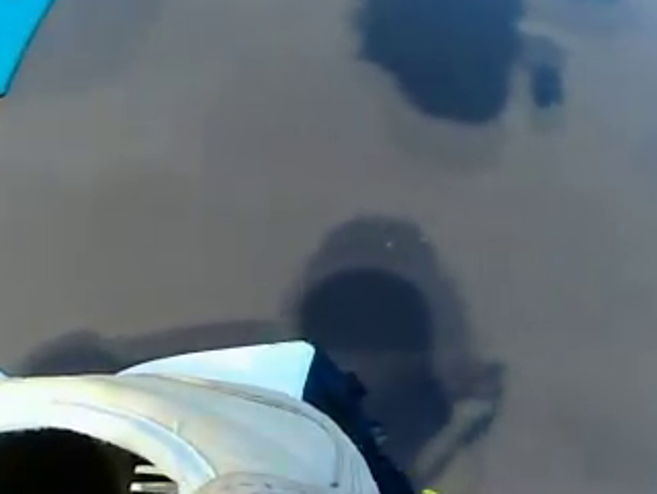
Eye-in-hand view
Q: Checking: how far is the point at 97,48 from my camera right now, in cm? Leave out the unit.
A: 27.7
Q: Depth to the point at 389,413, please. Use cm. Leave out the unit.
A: 21.4
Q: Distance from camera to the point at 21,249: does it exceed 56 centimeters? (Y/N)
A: N
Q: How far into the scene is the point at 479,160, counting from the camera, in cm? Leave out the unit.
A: 23.7
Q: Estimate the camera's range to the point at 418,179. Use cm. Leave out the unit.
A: 23.7
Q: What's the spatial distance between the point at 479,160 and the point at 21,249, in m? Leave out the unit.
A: 0.305
